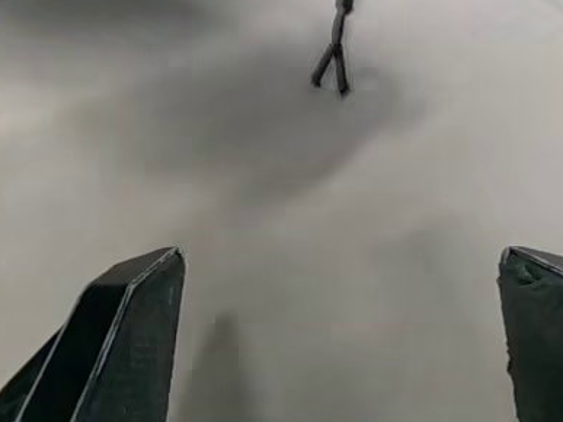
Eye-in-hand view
1. Pick the nearer of the point at (249, 395) and the point at (245, 236). Use a full sentence.
Of the point at (249, 395) and the point at (245, 236), the shallower in depth is the point at (249, 395).
2. In this picture, how far from the camera is the point at (409, 136)? Use a full sentence.
The photo places the point at (409, 136) at a depth of 165mm.
3. distance camera the point at (514, 345)
Use a full sentence.
The point at (514, 345) sits 91mm from the camera.
